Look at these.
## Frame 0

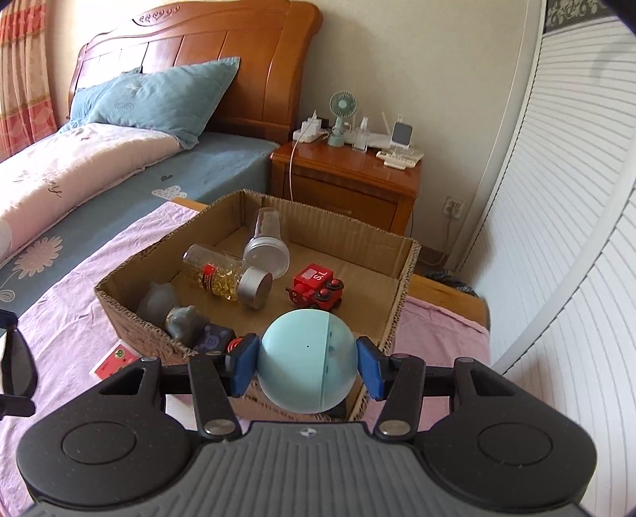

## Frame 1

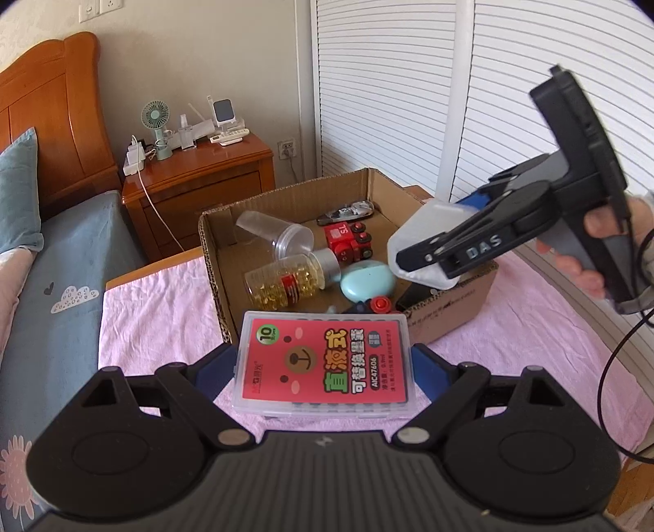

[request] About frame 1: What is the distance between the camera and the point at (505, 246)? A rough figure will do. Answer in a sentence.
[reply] The point at (505, 246) has a depth from the camera of 14 cm.
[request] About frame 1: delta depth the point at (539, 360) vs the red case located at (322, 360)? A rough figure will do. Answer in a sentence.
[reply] The point at (539, 360) is more remote from the camera than the red case located at (322, 360) by 12 cm.
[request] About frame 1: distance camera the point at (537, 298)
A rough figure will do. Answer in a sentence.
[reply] From the lens, the point at (537, 298) is about 32 cm away.
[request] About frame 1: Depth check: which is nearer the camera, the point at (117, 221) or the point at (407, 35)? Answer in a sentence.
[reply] Between the point at (117, 221) and the point at (407, 35), the one more in the foreground is the point at (407, 35).
